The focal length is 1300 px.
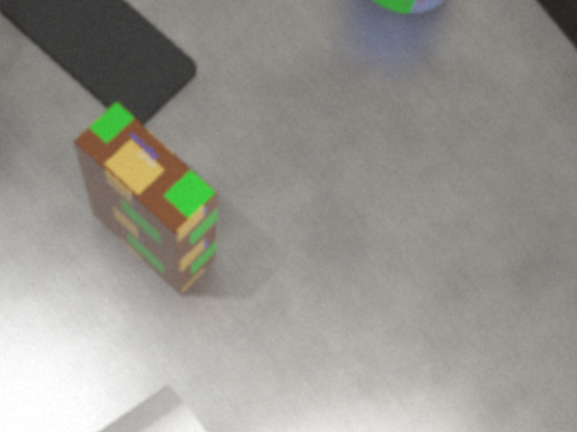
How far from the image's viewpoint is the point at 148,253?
0.94 metres

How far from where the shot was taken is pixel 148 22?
1034mm

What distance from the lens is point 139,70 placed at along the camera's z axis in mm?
1022

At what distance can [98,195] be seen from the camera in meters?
0.92

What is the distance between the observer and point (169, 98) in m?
1.02
